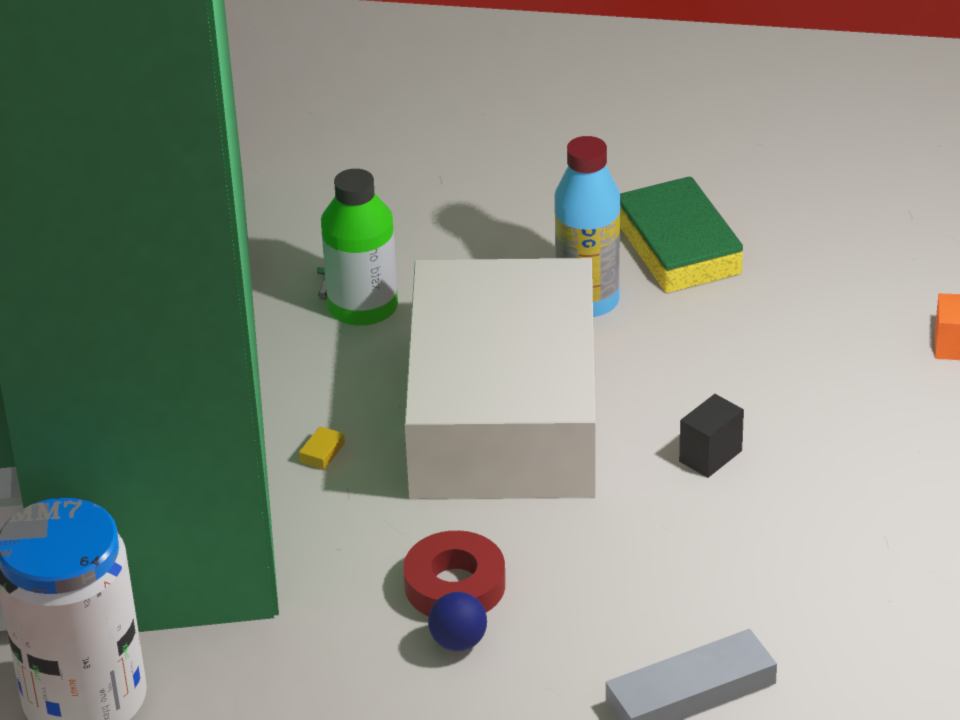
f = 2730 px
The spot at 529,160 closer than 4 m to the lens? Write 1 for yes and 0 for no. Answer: 1
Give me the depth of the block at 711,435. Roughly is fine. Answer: Its depth is about 1.9 m.
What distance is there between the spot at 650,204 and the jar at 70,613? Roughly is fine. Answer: Close to 0.7 m.
